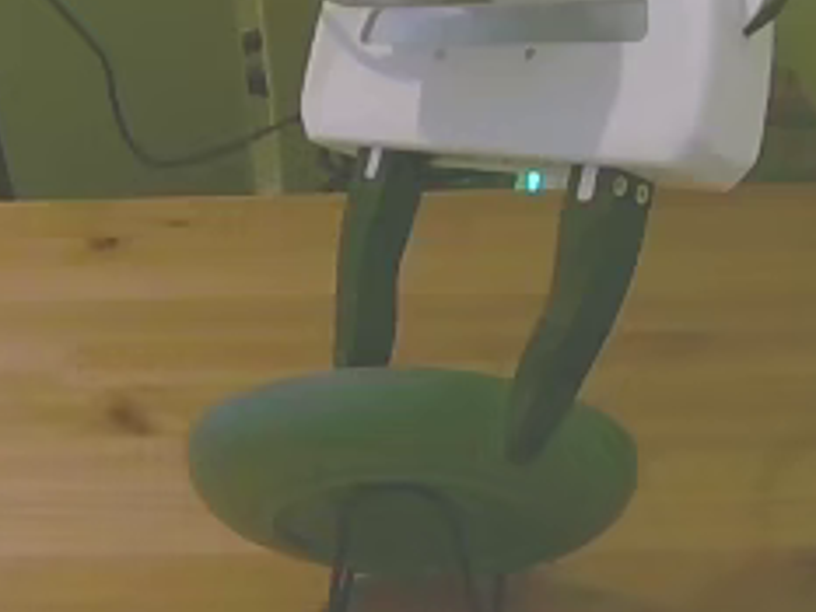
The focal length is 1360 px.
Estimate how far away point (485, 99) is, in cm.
47.2
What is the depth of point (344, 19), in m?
0.536
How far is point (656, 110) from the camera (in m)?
0.417
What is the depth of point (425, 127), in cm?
49.2
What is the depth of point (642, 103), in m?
0.421
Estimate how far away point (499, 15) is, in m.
0.479
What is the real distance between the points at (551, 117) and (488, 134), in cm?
3.0
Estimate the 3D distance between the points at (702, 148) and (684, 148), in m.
0.006
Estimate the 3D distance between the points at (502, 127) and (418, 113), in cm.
4.3
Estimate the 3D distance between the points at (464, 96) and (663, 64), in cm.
8.5
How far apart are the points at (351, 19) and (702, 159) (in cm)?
17.5
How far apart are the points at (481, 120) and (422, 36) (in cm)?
5.1
